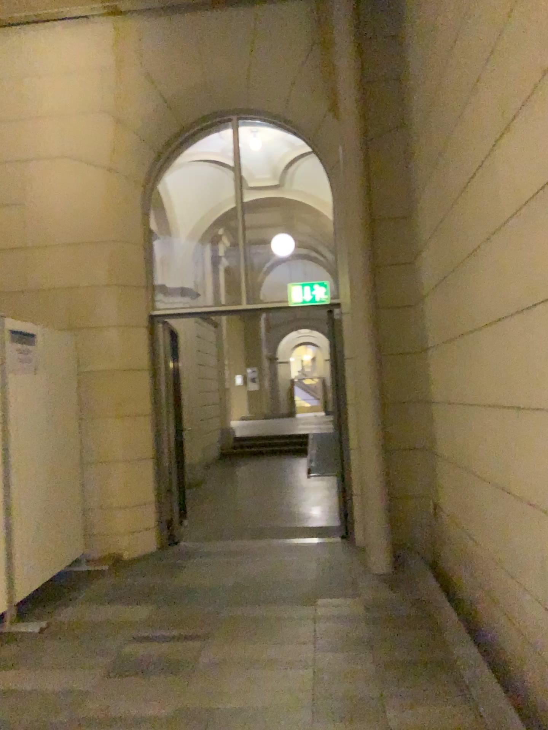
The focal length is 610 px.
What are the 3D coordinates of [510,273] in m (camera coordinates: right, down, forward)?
(0.97, -0.34, 2.48)

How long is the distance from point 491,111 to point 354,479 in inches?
112

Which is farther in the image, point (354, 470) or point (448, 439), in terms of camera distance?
point (354, 470)

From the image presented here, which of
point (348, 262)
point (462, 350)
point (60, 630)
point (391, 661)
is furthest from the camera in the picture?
point (348, 262)

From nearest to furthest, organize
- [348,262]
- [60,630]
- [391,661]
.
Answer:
1. [391,661]
2. [60,630]
3. [348,262]

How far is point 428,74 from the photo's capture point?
3.81 m

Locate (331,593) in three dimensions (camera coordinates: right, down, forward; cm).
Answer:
(39, 159, 410)

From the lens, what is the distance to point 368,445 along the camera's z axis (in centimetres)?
455

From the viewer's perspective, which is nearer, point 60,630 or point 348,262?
point 60,630

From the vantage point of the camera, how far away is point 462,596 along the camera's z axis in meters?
3.62

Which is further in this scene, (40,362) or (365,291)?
(365,291)

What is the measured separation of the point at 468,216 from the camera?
3.04 m

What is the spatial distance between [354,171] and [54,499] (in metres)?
3.39

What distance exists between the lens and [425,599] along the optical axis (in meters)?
3.88

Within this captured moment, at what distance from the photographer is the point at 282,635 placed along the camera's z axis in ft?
11.2

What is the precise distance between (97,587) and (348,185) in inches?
140

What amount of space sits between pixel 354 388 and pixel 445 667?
2.09 m

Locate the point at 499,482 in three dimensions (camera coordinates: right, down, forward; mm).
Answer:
(1037, 572, 2789)

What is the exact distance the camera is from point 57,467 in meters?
4.67

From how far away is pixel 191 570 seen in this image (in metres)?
4.77

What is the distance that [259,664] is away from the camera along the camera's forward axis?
306 centimetres

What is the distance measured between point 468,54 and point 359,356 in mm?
2218

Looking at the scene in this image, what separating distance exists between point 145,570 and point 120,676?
188 cm
